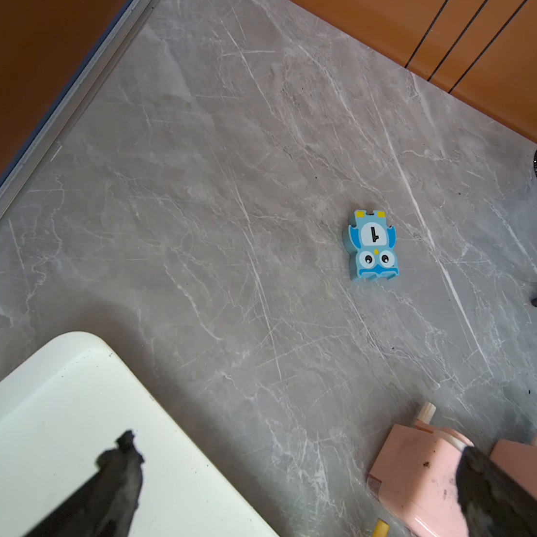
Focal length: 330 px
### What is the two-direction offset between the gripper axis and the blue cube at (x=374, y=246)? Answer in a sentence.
To line the gripper up with the blue cube at (x=374, y=246) in its own frame, it should move 7.4 centimeters to the right and 3.6 centimeters down.

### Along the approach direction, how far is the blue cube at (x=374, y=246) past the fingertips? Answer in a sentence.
The remaining forward travel before the fingers are even with the blue cube at (x=374, y=246) is 25.7 centimeters.

